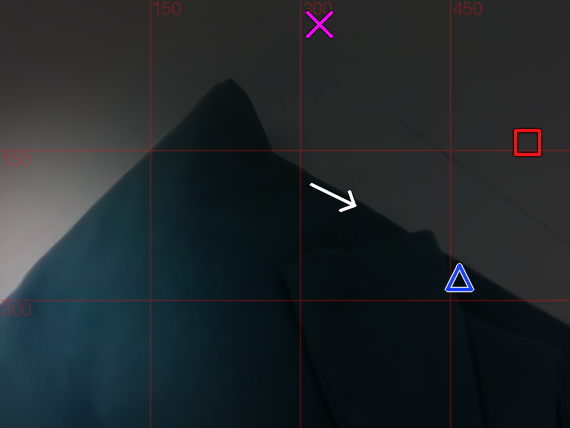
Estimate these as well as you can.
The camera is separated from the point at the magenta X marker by 38.6 centimetres.
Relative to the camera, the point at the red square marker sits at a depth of 34.7 centimetres.
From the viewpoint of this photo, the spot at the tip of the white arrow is 28.6 centimetres away.
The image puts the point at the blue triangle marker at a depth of 27.9 centimetres.
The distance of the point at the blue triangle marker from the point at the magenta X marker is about 21.0 centimetres.
